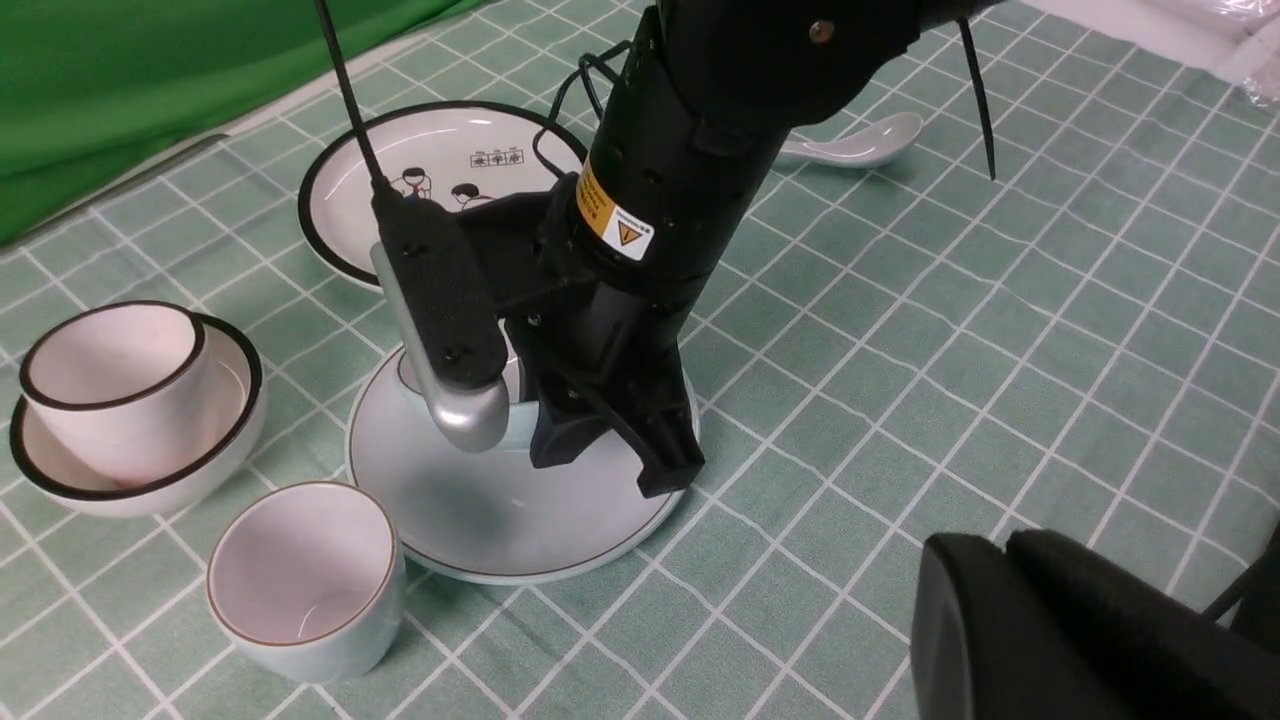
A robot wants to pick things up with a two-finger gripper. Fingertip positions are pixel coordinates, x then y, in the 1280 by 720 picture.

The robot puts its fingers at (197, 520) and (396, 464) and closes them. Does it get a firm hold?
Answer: No

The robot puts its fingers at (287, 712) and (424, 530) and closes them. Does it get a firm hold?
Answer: Yes

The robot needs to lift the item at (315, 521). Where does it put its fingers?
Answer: [[227, 671], [426, 554]]

